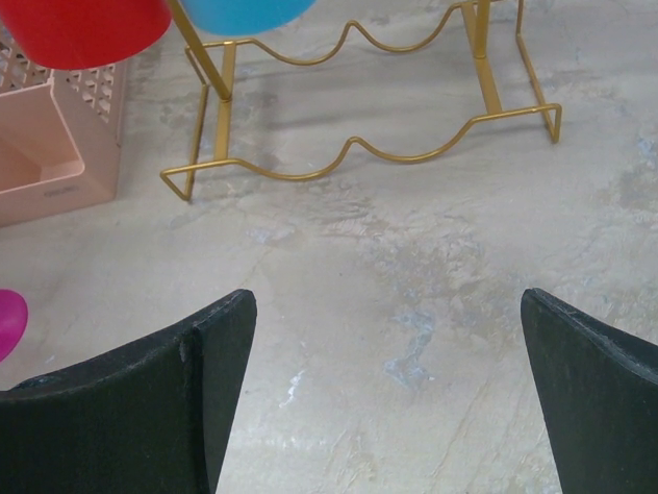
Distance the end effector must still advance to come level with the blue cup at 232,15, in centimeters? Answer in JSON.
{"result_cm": 16.1}
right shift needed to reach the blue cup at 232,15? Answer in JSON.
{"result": false}
